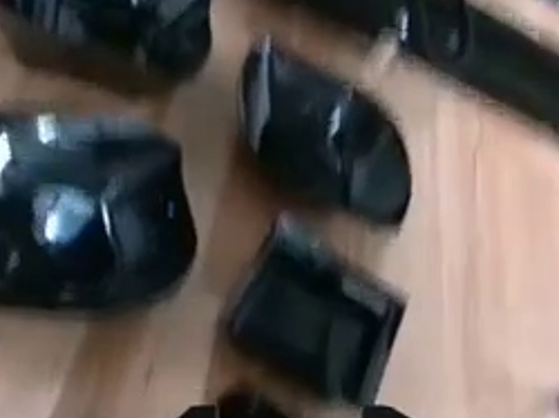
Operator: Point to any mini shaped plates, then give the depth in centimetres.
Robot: (50, 209), 22.7 cm
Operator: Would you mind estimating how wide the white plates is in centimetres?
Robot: Can't see any white plates
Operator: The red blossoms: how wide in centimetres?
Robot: Not in the image
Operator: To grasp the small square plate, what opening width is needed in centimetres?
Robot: 5.8 cm
